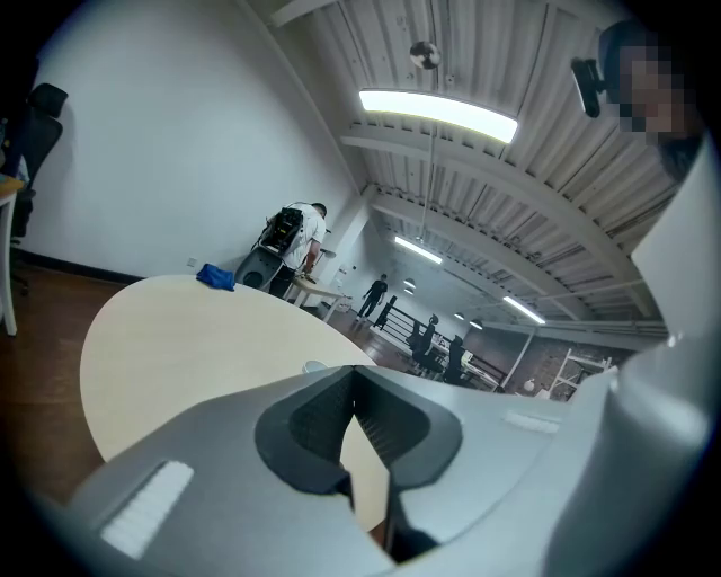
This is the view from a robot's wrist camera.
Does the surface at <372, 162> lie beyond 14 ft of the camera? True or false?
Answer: false
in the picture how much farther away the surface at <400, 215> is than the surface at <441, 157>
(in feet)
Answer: 5.3 ft
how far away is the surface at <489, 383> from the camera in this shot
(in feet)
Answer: 7.7 ft
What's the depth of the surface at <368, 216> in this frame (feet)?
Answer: 11.2 ft
